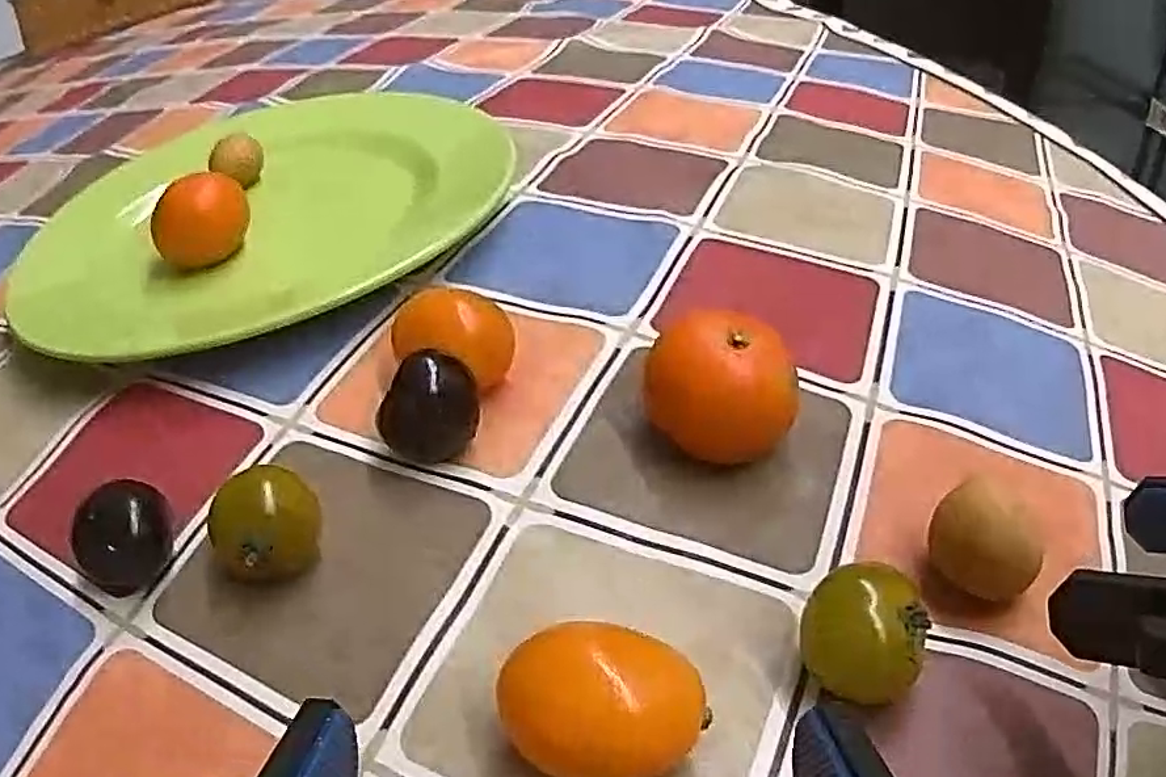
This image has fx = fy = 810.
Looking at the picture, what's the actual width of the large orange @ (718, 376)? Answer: 3.8cm
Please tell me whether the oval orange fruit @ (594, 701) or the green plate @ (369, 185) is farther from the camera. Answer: the green plate
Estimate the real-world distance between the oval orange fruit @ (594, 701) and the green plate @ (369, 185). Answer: 26.3cm
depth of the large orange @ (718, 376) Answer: 18.8cm
